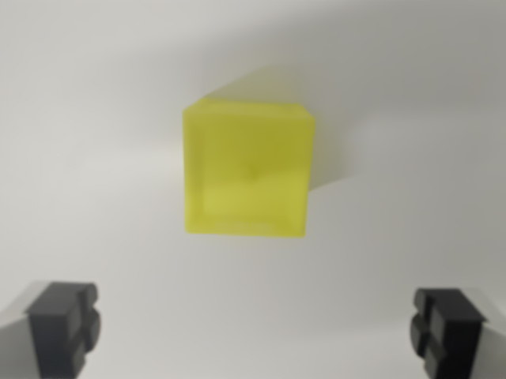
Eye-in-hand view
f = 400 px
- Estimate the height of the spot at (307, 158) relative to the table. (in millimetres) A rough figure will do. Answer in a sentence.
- The spot at (307, 158) is 50 mm above the table.
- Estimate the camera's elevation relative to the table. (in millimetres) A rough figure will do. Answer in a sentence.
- The lens's height over the table is 212 mm.
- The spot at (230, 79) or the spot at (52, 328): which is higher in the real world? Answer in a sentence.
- Of the spot at (230, 79) and the spot at (52, 328), the spot at (52, 328) is higher.
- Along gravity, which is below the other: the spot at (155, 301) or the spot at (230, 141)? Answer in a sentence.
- The one that's lower is the spot at (155, 301).
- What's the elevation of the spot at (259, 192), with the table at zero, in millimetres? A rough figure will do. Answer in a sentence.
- Relative to the table, the height of the spot at (259, 192) is 51 mm.
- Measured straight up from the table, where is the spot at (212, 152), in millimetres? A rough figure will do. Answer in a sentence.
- Relative to the table, the height of the spot at (212, 152) is 53 mm.
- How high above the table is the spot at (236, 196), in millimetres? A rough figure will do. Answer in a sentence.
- The spot at (236, 196) is 52 mm above the table.
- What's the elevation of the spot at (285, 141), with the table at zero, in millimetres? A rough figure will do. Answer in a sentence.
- The spot at (285, 141) is 51 mm above the table.
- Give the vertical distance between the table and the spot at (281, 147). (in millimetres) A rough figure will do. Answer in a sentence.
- Measured up from the table, the spot at (281, 147) is at 51 mm.
